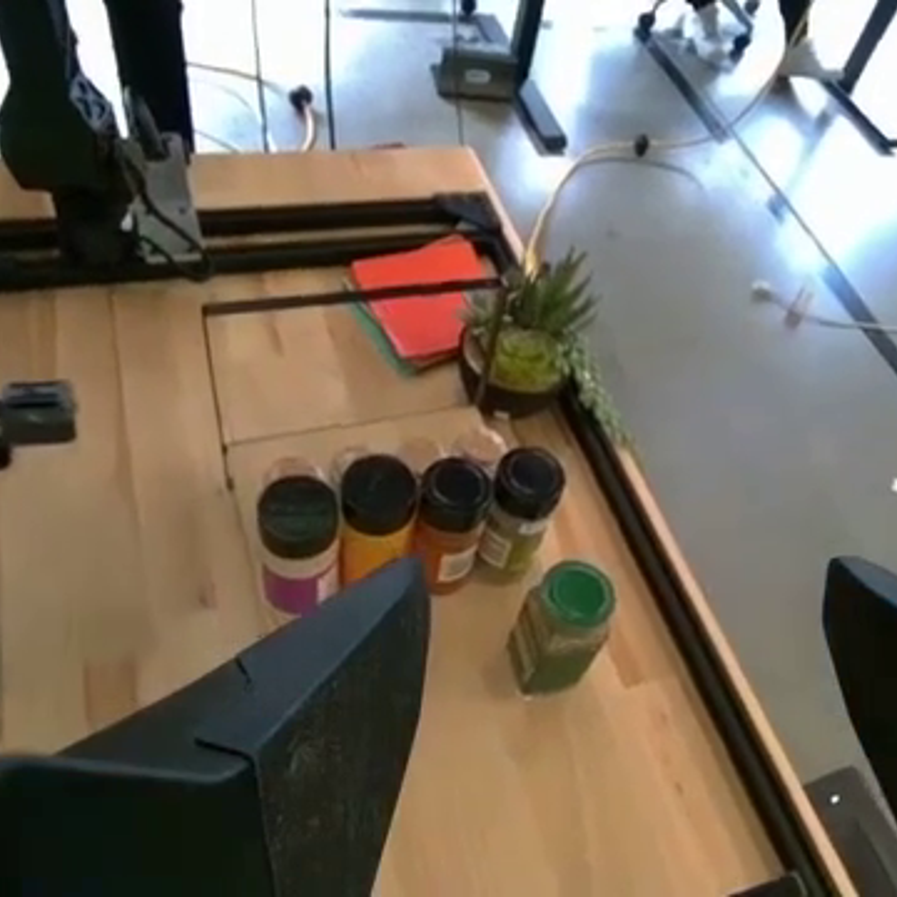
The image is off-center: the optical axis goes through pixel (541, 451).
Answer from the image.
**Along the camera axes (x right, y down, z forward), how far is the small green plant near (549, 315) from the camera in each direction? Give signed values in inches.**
[-0.2, -4.5, 27.0]

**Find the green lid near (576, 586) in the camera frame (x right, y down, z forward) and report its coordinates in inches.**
[0.5, 3.1, 18.4]

